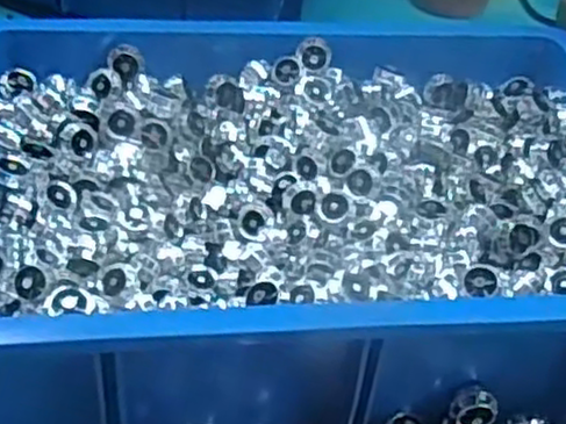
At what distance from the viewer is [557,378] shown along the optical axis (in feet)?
1.50

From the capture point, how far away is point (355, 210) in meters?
0.52

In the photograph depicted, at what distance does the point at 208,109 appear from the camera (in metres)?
0.60

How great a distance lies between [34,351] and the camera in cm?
36.4

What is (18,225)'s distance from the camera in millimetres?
493

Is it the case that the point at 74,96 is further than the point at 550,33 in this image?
No

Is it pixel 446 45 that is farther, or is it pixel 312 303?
pixel 446 45

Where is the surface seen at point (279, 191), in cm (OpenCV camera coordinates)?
(-0.2, -1.4, 55.0)

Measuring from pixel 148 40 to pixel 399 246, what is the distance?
0.25 meters

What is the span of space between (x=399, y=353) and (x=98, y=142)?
9.76 inches

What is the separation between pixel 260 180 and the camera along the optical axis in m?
0.56

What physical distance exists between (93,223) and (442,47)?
0.32 meters

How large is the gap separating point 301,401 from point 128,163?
0.20 m

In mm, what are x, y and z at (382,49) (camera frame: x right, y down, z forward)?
(78, -127, 648)

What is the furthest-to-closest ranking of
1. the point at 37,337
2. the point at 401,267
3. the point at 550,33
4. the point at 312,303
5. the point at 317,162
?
the point at 550,33 > the point at 317,162 > the point at 401,267 > the point at 312,303 > the point at 37,337

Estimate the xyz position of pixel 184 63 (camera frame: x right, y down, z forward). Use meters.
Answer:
(-0.075, -0.112, 0.630)

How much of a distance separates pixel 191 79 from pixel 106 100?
8.7 centimetres

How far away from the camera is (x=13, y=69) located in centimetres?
58.8

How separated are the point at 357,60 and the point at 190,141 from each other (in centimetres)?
15.8

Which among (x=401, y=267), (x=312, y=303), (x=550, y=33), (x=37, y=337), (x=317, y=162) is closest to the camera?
(x=37, y=337)

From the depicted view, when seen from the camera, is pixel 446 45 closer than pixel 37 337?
No

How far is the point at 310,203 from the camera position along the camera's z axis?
528 mm

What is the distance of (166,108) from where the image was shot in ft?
1.90
